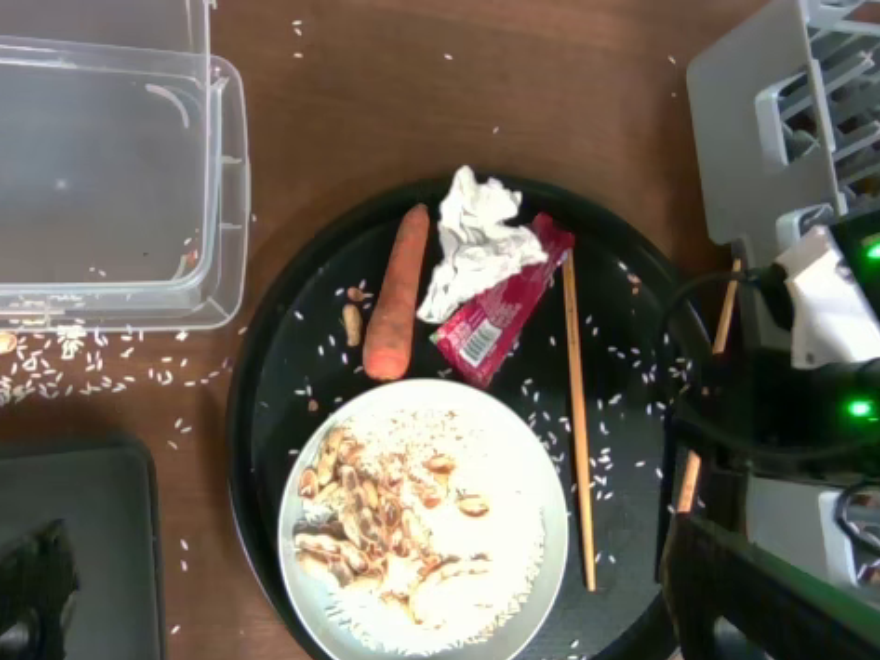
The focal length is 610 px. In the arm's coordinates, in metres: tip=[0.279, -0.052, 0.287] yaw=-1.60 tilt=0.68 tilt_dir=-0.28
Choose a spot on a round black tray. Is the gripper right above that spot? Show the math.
Round black tray: at (296, 363)
Going straight down, the gripper lands at: (276, 480)
Offset right in the image: about 0.009 m
Offset up in the image: about 0.075 m
Image right, in the arm's axes = (cos(yaw), sin(yaw)) = (cos(-1.60), sin(-1.60)) = (-0.029, -1.000)
Image up, in the arm's axes = (-sin(yaw), cos(yaw)) = (1.000, -0.029)
Move = offset right * image right + offset up * image up = 0.009 * (-0.029, -1.000) + 0.075 * (1.000, -0.029) = (0.075, -0.011) m
Target = tip + move = (0.279, -0.052) + (0.075, -0.011) = (0.354, -0.063) m
Distance to move = sqrt(0.075^2 + (-0.011)^2) = 0.076 m
Lined up (within 0.02 m)? 0.076 >= 0.02, so no
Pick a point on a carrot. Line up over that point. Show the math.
Carrot: at (393, 322)
Going straight down, the gripper lands at: (276, 480)
Offset right in the image: about 0.067 m
Offset up in the image: about 0.100 m
Image right, in the arm's axes = (cos(yaw), sin(yaw)) = (cos(-1.60), sin(-1.60)) = (-0.029, -1.000)
Image up, in the arm's axes = (-sin(yaw), cos(yaw)) = (1.000, -0.029)
Move = offset right * image right + offset up * image up = 0.067 * (-0.029, -1.000) + 0.100 * (1.000, -0.029) = (0.098, -0.070) m
Target = tip + move = (0.279, -0.052) + (0.098, -0.070) = (0.377, -0.122) m
Distance to move = sqrt(0.098^2 + (-0.070)^2) = 0.120 m
Already lined up (within 0.02 m)? 0.120 >= 0.02, so no
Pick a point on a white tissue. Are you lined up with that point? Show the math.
White tissue: at (492, 250)
Going straight down, the gripper lands at: (276, 480)
Offset right in the image: about 0.135 m
Offset up in the image: about 0.154 m
Image right, in the arm's axes = (cos(yaw), sin(yaw)) = (cos(-1.60), sin(-1.60)) = (-0.029, -1.000)
Image up, in the arm's axes = (-sin(yaw), cos(yaw)) = (1.000, -0.029)
Move = offset right * image right + offset up * image up = 0.135 * (-0.029, -1.000) + 0.154 * (1.000, -0.029) = (0.150, -0.139) m
Target = tip + move = (0.279, -0.052) + (0.150, -0.139) = (0.429, -0.191) m
Distance to move = sqrt(0.150^2 + (-0.139)^2) = 0.205 m
Lined up (within 0.02 m)? 0.205 >= 0.02, so no
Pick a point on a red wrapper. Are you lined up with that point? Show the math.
Red wrapper: at (475, 337)
Going straight down, the gripper lands at: (276, 480)
Offset right in the image: about 0.129 m
Offset up in the image: about 0.097 m
Image right, in the arm's axes = (cos(yaw), sin(yaw)) = (cos(-1.60), sin(-1.60)) = (-0.029, -1.000)
Image up, in the arm's axes = (-sin(yaw), cos(yaw)) = (1.000, -0.029)
Move = offset right * image right + offset up * image up = 0.129 * (-0.029, -1.000) + 0.097 * (1.000, -0.029) = (0.093, -0.132) m
Target = tip + move = (0.279, -0.052) + (0.093, -0.132) = (0.372, -0.184) m
Distance to move = sqrt(0.093^2 + (-0.132)^2) = 0.161 m
Lined up (within 0.02 m)? 0.161 >= 0.02, so no
